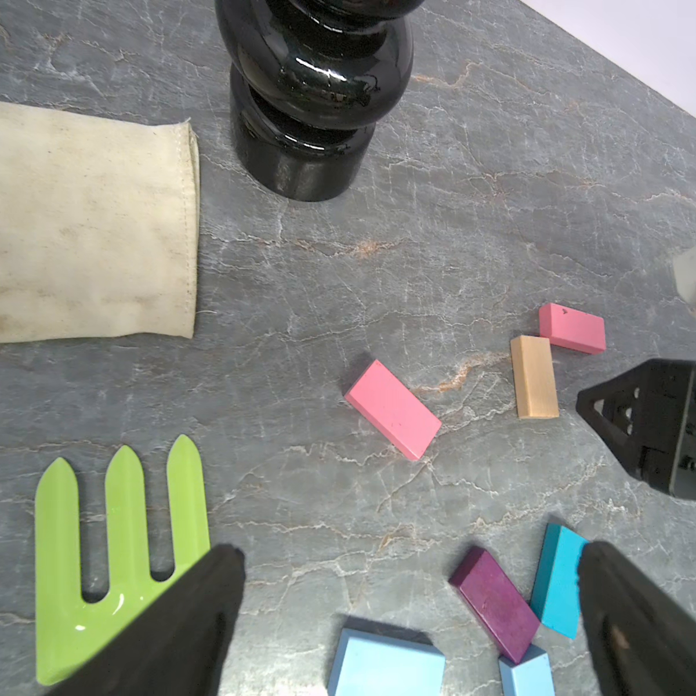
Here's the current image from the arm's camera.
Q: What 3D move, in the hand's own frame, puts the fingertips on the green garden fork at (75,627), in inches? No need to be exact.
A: 6in left; 4in down; 2in forward
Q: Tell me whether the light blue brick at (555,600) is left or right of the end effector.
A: Right
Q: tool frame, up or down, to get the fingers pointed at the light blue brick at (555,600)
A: Down
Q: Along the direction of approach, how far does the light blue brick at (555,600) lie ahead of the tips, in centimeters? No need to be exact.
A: Approx. 10cm
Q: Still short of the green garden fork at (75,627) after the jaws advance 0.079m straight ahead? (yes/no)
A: No
